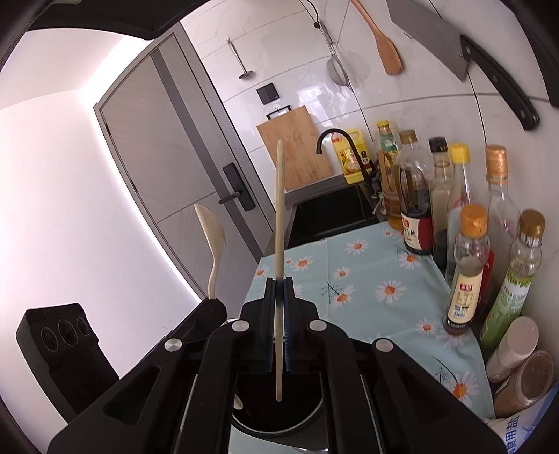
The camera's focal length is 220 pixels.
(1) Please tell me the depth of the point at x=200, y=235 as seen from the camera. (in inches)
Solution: That's 53.9 in.
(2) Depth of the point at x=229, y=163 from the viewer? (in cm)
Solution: Somewhere near 108.7 cm.
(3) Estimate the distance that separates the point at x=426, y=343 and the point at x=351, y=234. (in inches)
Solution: Around 15.7 in.
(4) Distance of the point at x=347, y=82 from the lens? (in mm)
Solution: Roughly 672 mm from the viewpoint.
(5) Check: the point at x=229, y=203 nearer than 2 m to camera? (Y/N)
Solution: Y
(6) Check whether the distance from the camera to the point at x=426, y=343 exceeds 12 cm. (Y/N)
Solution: Y
